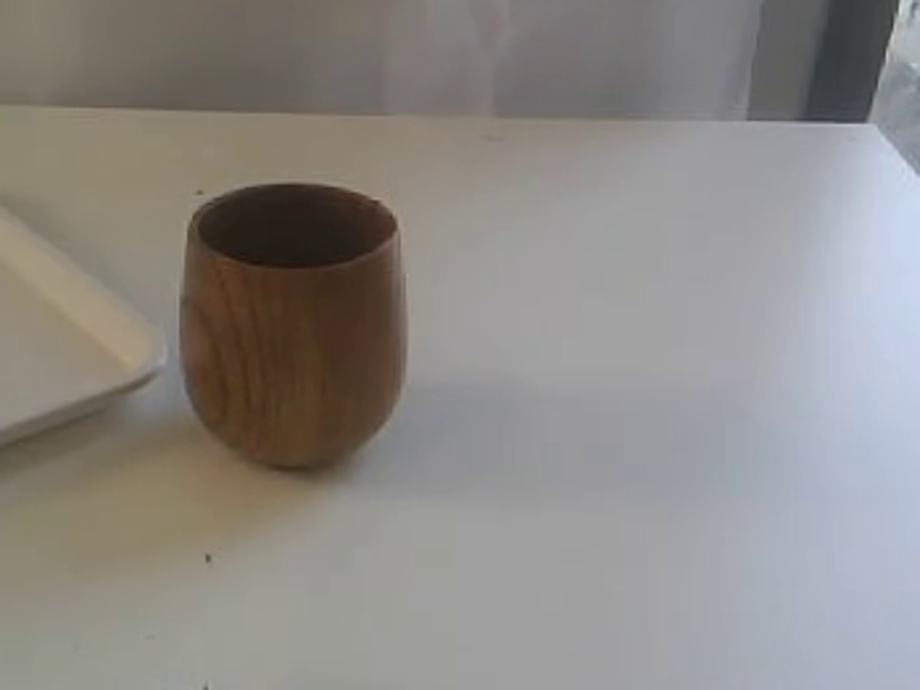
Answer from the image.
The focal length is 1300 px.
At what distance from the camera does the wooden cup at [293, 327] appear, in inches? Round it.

about 17in

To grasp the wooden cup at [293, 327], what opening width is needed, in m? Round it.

about 0.08m

